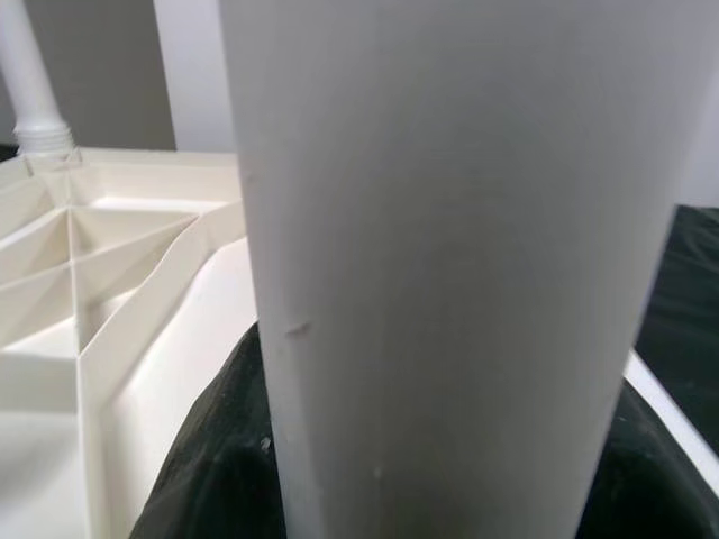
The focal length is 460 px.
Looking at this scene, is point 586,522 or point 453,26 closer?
point 453,26

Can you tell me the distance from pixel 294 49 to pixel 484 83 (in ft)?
0.062

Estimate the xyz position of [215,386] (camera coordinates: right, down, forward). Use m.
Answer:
(-0.022, 0.019, 0.069)

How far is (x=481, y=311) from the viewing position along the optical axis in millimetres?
51

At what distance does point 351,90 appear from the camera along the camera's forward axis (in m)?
0.045

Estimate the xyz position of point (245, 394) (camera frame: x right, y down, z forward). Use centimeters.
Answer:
(-1.6, 1.9, 6.5)

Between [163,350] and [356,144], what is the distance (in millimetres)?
251

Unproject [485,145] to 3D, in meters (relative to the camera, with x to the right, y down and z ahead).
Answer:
(0.013, -0.012, 0.045)

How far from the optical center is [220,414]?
63mm

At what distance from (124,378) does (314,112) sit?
0.780 ft

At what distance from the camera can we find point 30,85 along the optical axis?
1.388ft

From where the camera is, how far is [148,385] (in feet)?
0.771

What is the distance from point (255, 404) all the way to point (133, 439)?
174 mm

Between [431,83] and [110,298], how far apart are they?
1.026 feet

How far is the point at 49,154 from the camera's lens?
0.435 m

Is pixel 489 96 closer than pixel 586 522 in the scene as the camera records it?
Yes

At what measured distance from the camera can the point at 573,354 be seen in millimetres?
55

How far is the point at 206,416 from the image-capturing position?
64mm

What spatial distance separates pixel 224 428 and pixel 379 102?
0.046 m

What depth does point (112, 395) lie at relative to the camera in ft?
0.744
